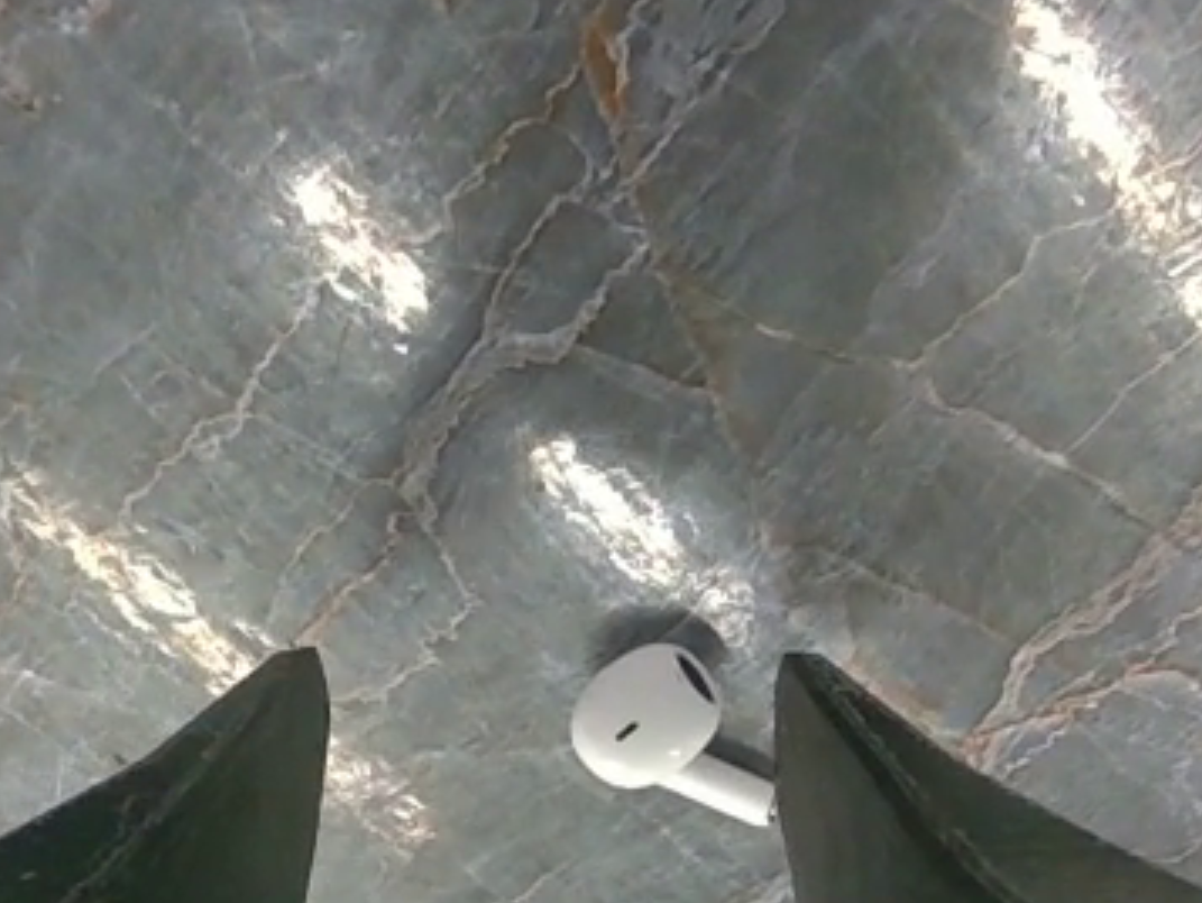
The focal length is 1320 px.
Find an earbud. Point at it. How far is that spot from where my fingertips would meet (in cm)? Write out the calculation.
Where the fingertips would meet: at (548, 678), depth ≈ 14.9 cm
Earbud: at (651, 712), depth ≈ 16.1 cm
Ahead = object depth - fingertip depth = 16.1 - 14.9 = 1.2 cm
Right of the fingertips ≈ 1.2 cm
Down from the fingertips ≈ 0.6 cm
Distance = sqrt(ahead^2 + right^2 + down^2) = sqrt(1.2^2 + 1.2^2 + 0.6^2) = 1.8 cm
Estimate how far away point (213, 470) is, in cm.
16.1
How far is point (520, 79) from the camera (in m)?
0.13
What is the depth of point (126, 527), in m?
0.17
